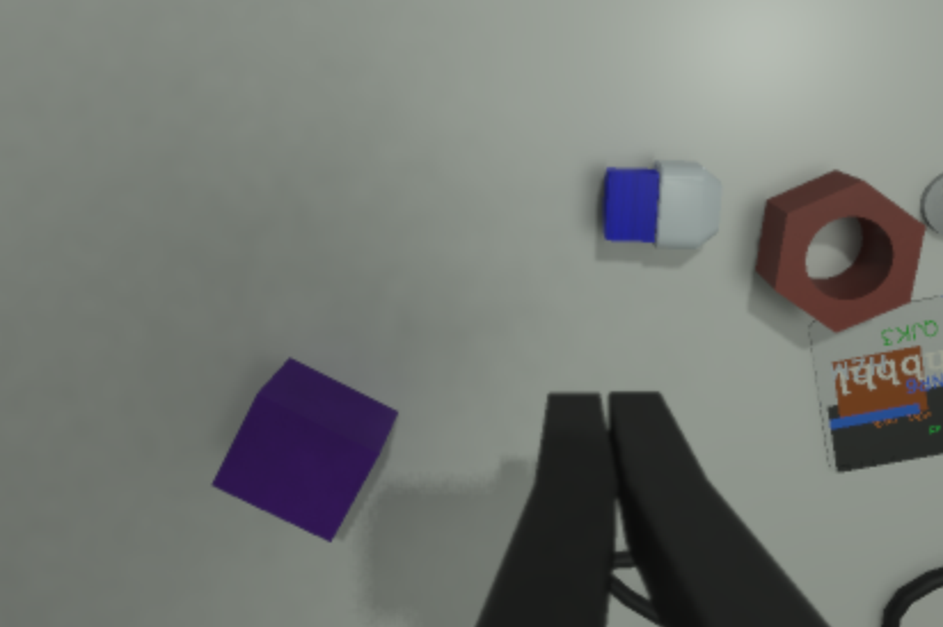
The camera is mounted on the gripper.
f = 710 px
* **the block distance (gripper tips):** 12.9 centimetres
* **hand move to the plug:** right 2.5 centimetres / up 1.5 centimetres / forward 9.2 centimetres
* **the spot at pixel x=896, y=108 up/down offset (gripper frame):** up 4.0 centimetres
* **the nut depth value:** 20.7 centimetres
* **TCP lateral offset to the nut:** right 8.9 centimetres
* **planar gripper move to the spot at pixel x=97, y=179:** left 14.5 centimetres / up 1.8 centimetres
